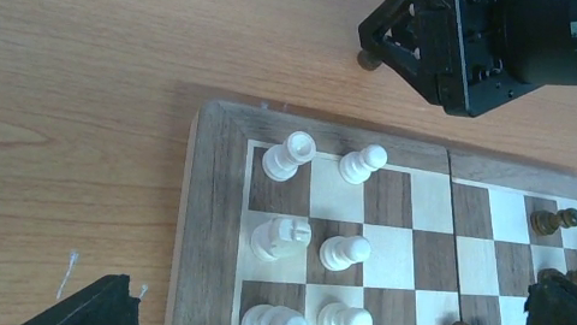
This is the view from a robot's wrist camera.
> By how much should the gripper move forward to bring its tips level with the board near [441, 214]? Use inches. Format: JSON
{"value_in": 5.8}
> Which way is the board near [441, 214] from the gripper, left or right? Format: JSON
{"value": "right"}
